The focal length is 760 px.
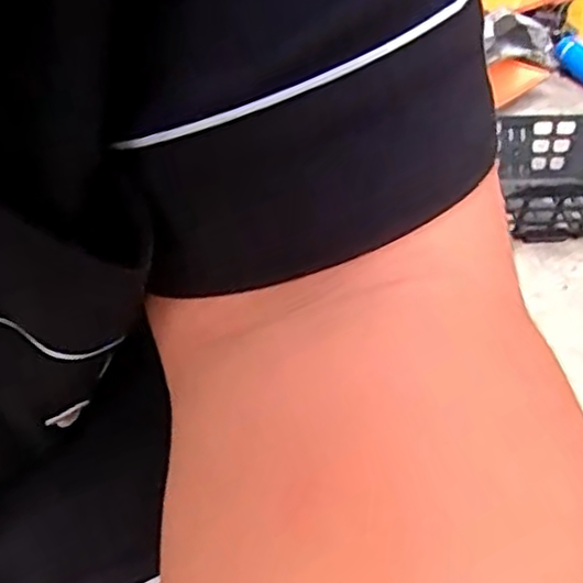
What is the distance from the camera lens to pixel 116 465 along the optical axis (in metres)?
0.24

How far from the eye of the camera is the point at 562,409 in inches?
6.30

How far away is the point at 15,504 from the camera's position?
0.26 meters

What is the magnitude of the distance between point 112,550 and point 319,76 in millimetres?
168

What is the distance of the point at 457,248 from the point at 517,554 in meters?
0.07

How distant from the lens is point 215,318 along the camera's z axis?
18.3cm

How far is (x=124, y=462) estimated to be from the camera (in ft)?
0.79

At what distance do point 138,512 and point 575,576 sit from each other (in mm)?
146

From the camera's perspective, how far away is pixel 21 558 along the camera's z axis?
10.32 inches

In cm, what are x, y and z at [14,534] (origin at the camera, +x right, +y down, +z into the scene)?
(-9.4, 8.3, 26.4)

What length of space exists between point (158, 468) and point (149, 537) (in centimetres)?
2.4

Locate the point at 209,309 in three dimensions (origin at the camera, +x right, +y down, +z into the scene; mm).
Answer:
(-19, 5, 183)

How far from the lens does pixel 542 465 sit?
154 mm

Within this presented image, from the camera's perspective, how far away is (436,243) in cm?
17.5

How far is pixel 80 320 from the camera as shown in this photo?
19.1 cm

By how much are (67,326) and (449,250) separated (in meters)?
0.10

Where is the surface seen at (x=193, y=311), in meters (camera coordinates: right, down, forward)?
(-0.024, 0.005, 0.186)
